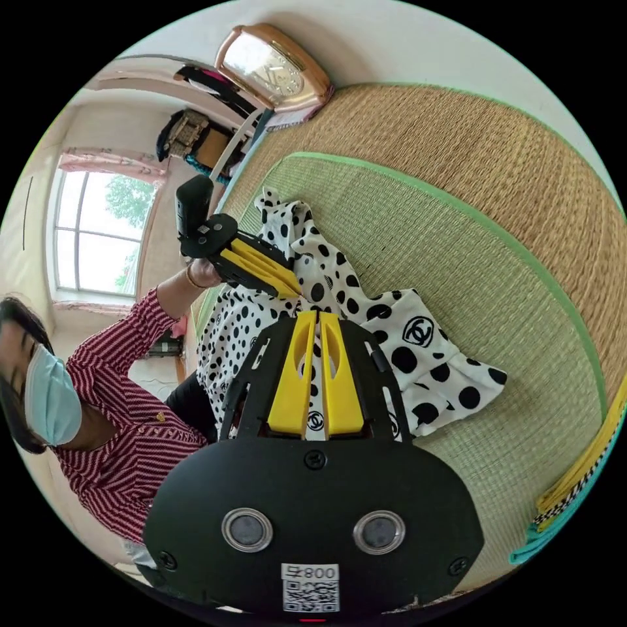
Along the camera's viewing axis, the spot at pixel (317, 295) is 0.274 m out.
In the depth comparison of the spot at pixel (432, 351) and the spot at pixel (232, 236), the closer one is the spot at pixel (432, 351).
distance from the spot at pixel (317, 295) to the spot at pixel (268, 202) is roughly 0.223 m
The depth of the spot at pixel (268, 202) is 0.316 m.
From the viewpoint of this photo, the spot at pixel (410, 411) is 0.166 m away.
